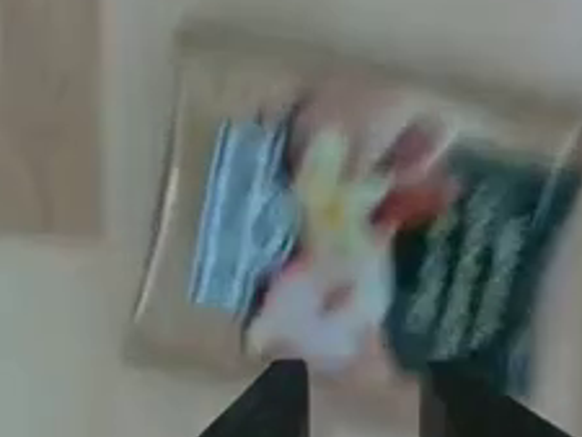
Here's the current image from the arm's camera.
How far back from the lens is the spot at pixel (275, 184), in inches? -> about 6.0 in
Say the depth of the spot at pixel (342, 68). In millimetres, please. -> about 150 mm
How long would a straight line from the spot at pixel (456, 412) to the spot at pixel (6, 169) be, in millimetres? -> about 109 mm
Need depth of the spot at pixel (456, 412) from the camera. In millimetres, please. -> about 89 mm
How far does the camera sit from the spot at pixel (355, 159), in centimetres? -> about 15.0 cm
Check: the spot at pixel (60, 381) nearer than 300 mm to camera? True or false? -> true
